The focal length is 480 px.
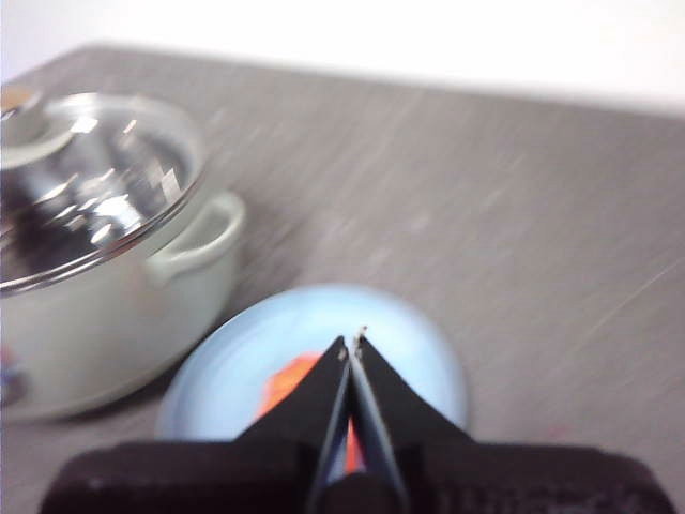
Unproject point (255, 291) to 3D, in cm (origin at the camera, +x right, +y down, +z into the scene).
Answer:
(-8.8, 3.3, 44.4)

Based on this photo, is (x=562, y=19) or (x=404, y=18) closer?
(x=562, y=19)

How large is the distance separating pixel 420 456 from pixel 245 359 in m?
0.34

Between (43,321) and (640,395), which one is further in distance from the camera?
(640,395)

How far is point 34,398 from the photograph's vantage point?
30.4cm

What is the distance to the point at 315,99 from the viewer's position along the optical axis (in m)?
0.73

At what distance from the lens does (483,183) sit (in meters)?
0.56

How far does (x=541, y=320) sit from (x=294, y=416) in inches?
14.28

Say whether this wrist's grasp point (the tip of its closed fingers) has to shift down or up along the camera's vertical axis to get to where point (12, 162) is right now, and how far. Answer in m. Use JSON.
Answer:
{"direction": "up", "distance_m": 0.086}

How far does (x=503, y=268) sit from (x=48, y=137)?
37.9 cm

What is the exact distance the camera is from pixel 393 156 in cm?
60.8

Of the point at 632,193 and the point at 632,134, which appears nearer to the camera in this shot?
the point at 632,193

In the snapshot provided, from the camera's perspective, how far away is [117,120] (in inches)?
16.20

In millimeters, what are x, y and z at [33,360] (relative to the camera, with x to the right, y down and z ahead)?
(-187, 62, 285)

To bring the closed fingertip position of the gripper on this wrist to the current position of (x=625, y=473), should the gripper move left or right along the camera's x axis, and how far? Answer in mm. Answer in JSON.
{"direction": "right", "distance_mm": 31}

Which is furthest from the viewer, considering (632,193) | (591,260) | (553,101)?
(553,101)

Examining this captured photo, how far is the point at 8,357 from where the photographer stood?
0.912 ft

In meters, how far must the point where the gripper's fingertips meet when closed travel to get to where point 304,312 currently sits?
0.28

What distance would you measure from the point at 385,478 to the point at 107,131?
1.388 ft

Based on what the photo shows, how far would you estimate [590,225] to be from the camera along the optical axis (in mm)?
492

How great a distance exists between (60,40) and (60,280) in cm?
94.6

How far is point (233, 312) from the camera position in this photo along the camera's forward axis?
0.43 metres

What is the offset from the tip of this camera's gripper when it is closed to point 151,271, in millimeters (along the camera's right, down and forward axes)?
(-125, -16, 169)

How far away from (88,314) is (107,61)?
763 millimetres

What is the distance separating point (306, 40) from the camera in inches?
31.65

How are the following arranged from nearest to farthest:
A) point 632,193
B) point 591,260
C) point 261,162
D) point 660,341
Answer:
point 660,341 → point 591,260 → point 632,193 → point 261,162

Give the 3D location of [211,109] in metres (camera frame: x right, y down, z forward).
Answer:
(-0.209, -0.218, 0.723)
